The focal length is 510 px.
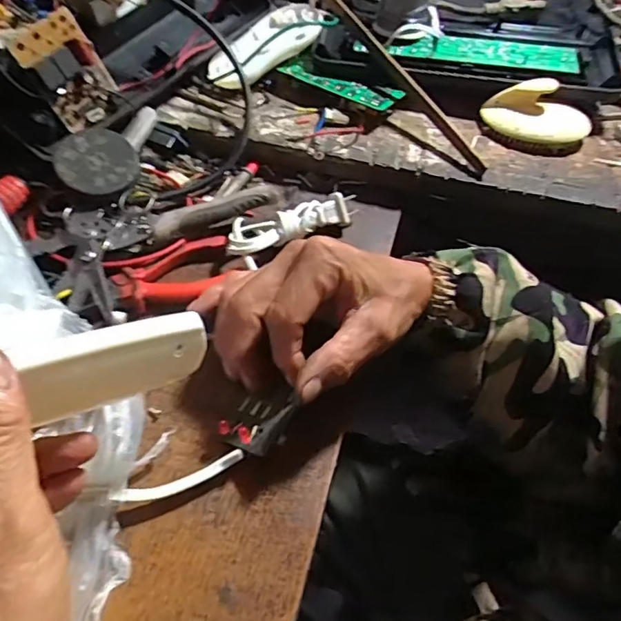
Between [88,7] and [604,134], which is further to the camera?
[604,134]

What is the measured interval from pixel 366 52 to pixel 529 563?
1.673 feet

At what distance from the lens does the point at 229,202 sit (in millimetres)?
385

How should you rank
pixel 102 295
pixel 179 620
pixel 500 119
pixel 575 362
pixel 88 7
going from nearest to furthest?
pixel 179 620 → pixel 102 295 → pixel 575 362 → pixel 88 7 → pixel 500 119

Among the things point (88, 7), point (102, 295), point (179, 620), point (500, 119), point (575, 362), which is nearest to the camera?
point (179, 620)

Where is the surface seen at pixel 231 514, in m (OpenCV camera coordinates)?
(-0.044, 0.113, 0.281)

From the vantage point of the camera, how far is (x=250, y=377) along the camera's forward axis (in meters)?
0.302

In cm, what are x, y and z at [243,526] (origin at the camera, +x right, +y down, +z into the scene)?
(-3.6, 11.8, 27.7)

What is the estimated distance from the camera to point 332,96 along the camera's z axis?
0.469 metres

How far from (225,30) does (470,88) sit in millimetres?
255

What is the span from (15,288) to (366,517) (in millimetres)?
446

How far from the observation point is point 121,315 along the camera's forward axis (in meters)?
0.347

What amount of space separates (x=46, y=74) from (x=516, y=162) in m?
0.388

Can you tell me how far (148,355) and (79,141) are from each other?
0.234 m

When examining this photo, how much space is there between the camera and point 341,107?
1.557ft

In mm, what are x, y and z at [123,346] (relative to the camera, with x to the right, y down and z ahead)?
(-80, 16, 218)

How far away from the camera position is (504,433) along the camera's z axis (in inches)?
15.42

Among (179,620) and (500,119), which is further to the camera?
(500,119)

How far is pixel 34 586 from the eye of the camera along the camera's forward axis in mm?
150

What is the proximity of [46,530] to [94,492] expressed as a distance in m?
0.107

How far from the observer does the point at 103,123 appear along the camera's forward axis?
0.433 metres

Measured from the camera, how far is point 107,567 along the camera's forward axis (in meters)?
0.256
